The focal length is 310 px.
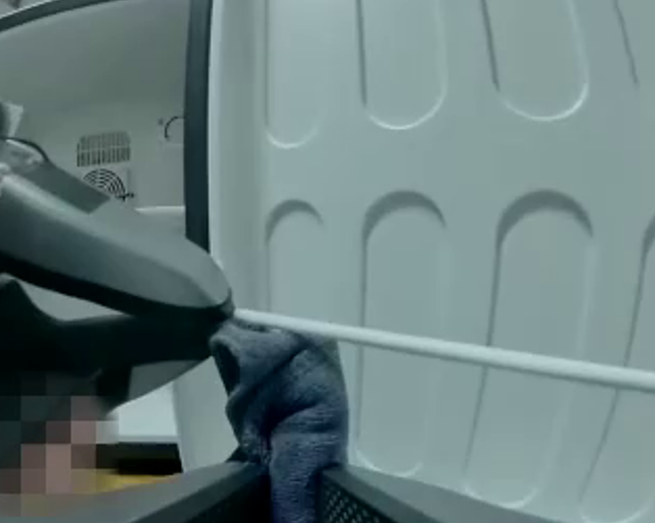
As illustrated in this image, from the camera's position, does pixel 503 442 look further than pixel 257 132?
No

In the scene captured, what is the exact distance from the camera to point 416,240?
5.67 inches

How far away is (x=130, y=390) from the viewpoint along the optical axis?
0.094m

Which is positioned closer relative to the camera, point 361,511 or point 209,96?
point 361,511

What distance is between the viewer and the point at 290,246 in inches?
6.90

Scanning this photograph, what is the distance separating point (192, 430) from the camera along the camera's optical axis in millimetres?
148

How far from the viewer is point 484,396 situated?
0.131 metres

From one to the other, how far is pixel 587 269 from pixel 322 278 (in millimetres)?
122

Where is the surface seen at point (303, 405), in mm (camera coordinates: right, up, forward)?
(-7, -48, 97)

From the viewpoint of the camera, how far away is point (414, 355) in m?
0.144

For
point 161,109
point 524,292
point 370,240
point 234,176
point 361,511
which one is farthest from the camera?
point 161,109

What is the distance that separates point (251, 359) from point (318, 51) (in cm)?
16.3

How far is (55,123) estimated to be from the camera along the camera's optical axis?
0.379 m

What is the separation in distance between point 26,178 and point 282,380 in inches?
3.96

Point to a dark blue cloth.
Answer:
(293, 451)

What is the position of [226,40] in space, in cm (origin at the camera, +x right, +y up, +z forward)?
(-5.7, 13.5, 16.8)

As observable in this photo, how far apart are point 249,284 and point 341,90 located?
0.117 m

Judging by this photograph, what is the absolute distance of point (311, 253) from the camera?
0.169 m
